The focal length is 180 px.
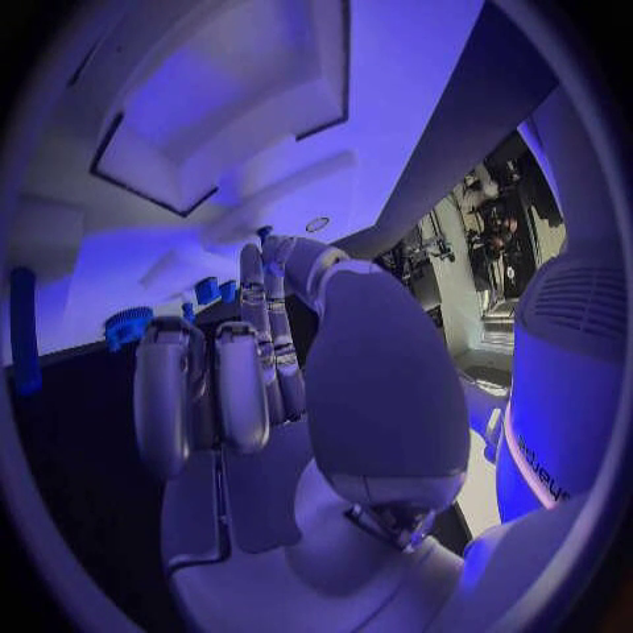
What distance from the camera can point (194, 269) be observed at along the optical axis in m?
0.135

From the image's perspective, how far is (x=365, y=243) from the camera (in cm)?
35.8

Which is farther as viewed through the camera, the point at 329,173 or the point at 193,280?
the point at 193,280

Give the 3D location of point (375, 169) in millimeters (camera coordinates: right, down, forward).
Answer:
(47, -88, 111)

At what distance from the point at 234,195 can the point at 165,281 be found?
0.102 meters

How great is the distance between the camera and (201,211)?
0.273ft

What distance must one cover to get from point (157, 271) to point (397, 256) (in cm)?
69.8

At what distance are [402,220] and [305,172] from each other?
271 mm

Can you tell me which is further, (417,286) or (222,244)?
(417,286)

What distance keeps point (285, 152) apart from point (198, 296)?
0.465 ft

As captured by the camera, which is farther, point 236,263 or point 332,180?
point 236,263

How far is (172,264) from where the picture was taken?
111mm

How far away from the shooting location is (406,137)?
84mm

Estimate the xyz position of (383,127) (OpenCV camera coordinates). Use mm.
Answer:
(40, -84, 73)

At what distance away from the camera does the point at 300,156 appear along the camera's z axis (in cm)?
7.8

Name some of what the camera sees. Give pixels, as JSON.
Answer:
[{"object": "blue peg", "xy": [21, 346]}]

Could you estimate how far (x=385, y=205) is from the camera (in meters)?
0.188

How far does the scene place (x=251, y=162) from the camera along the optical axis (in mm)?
70
